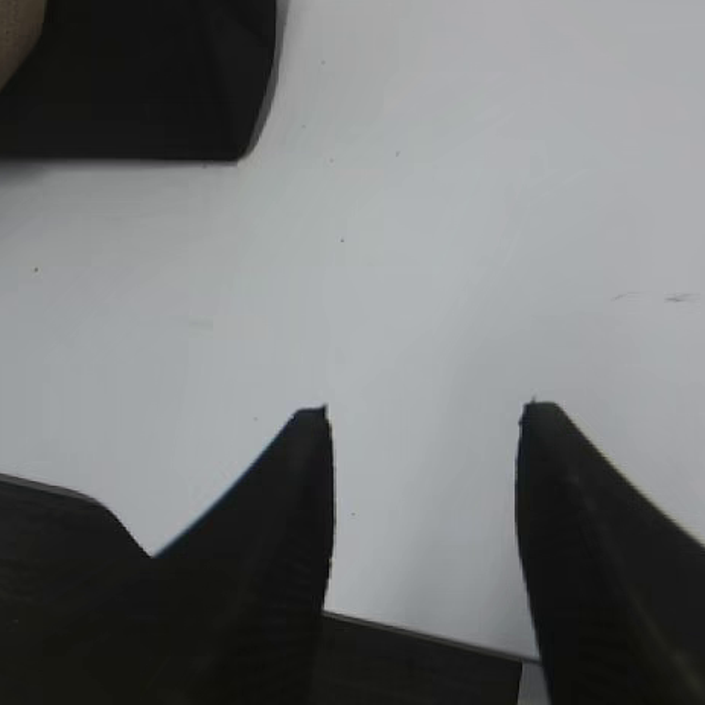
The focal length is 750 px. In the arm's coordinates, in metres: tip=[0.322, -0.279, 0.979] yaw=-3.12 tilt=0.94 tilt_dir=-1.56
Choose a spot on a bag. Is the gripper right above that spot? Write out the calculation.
Bag: at (130, 67)
Spot straight below the gripper: (411, 623)
Offset right in the image ≈ -0.138 m
Offset up in the image ≈ 0.249 m
Image right, in the arm's axes = (cos(yaw), sin(yaw)) = (cos(-3.12), sin(-3.12)) = (-1.000, -0.022)
Image up, in the arm's axes = (-sin(yaw), cos(yaw)) = (0.022, -1.000)
Move = offset right · image right + offset up · image up = -0.138 · (-1.000, -0.022) + 0.249 · (0.022, -1.000) = (0.143, -0.246) m
Target = tip + move = (0.322, -0.279) + (0.143, -0.246) = (0.465, -0.525) m
Length of the move = √(0.143² + (-0.246)²) = 0.285 m
Lined up (within 0.02 m)? 0.285 ≥ 0.02, so no
